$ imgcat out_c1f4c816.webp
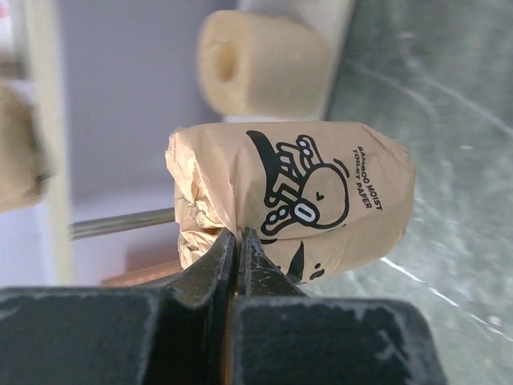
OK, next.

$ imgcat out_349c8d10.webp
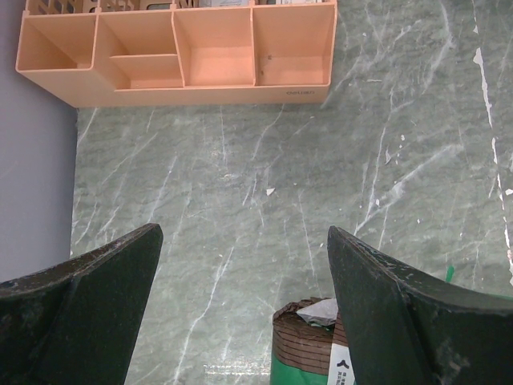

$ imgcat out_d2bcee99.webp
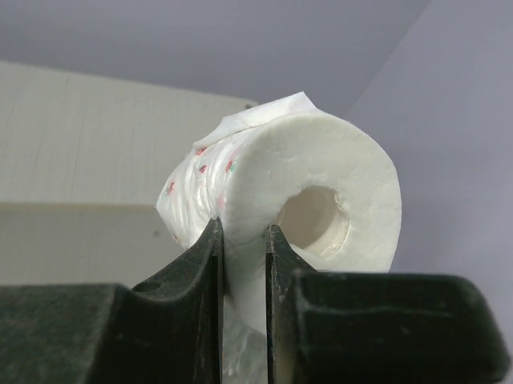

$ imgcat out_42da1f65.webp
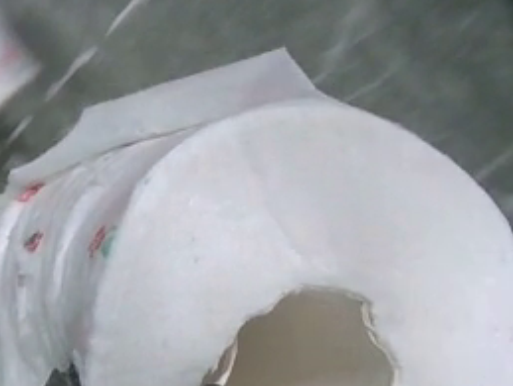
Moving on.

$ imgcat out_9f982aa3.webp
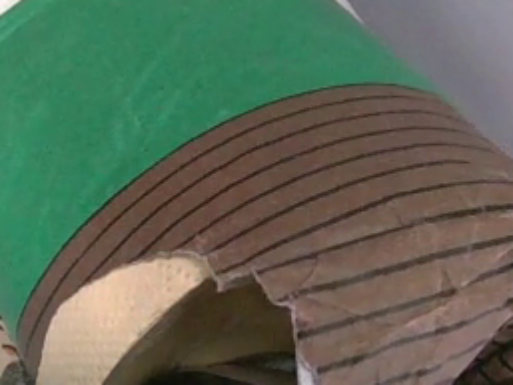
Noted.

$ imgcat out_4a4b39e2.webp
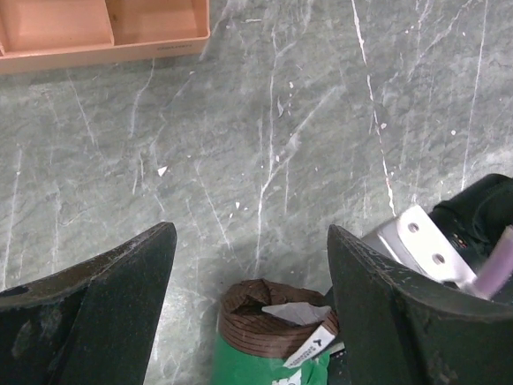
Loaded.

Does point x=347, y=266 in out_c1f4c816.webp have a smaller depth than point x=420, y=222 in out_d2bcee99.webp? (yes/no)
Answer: yes
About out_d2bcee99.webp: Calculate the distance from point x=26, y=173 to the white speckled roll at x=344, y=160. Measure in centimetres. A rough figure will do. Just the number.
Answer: 31
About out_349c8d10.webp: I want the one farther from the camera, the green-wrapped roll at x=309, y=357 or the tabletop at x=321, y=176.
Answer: tabletop
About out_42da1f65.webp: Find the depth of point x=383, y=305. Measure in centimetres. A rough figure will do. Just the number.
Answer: 16
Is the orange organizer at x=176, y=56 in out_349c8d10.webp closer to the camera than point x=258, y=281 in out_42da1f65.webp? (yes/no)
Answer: no
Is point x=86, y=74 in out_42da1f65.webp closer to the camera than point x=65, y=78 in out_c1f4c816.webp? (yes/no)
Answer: yes
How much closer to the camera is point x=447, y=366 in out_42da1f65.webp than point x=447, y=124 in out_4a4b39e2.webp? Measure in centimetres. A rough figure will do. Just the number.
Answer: 28
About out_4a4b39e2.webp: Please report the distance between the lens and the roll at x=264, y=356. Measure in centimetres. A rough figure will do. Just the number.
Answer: 27
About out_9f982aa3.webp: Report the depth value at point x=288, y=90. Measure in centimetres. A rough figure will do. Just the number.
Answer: 14
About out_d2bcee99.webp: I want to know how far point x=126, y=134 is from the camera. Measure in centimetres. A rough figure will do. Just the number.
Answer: 37
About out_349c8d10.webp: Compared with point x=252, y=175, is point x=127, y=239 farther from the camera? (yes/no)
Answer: no
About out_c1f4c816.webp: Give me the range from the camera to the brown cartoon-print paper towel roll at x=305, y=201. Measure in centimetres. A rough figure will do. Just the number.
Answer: 16
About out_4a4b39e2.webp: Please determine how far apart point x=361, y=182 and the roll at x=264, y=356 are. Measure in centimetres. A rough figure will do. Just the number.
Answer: 23
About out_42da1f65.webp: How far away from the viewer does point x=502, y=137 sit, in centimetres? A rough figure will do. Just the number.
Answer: 46
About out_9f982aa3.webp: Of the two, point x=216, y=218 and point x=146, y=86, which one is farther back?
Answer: point x=146, y=86
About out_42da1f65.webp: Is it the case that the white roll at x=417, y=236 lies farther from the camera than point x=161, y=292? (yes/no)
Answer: yes
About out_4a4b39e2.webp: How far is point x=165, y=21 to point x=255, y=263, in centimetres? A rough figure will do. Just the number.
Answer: 26
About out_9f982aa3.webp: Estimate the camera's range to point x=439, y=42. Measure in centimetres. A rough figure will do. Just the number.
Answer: 52
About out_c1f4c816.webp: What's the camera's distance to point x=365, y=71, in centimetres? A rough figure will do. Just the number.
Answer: 39
